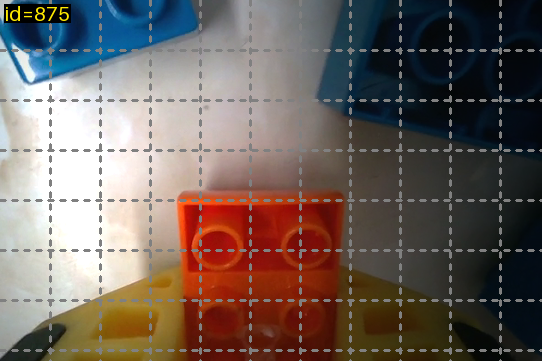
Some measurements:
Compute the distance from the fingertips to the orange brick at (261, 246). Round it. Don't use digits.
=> Three centimetres.
